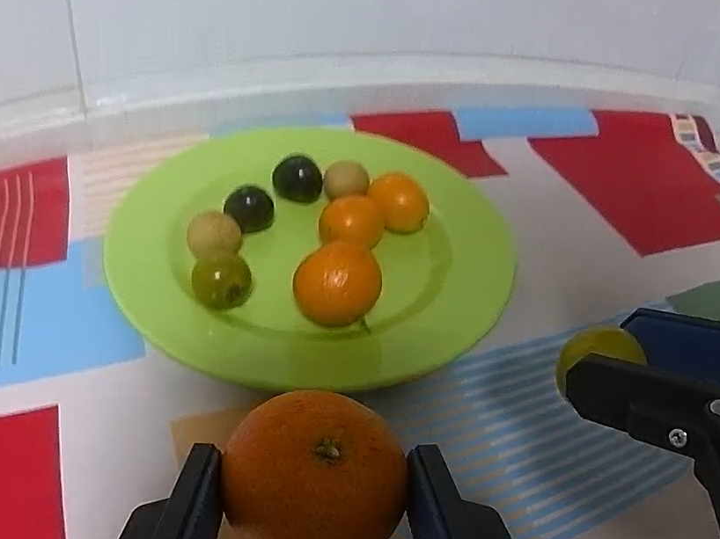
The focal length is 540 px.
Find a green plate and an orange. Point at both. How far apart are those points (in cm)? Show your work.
Green plate: pixel (450, 273), depth ~ 27.5 cm
Orange: pixel (312, 468), depth ~ 9.7 cm
Gap across the image ~ 8.8 cm
Depth gap = 27.5 - 9.7 = 17.8 cm
Distance = sqrt(gap across the image**2 + depth gap**2) = sqrt(8.8**2 + 17.8**2) = 19.9 cm
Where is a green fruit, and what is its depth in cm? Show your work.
Position in the image: (220, 277)
Opposite edges: (191, 281), (252, 281)
Span in the image = 252 - 191 = 61 px
Physical span ~ 2.9 cm
Distance = focal length * physical span / span in the image = 540 * 2.9 / 61 = 25.7 cm
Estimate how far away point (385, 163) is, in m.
0.34
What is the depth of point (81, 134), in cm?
33.4
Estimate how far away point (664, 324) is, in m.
0.14
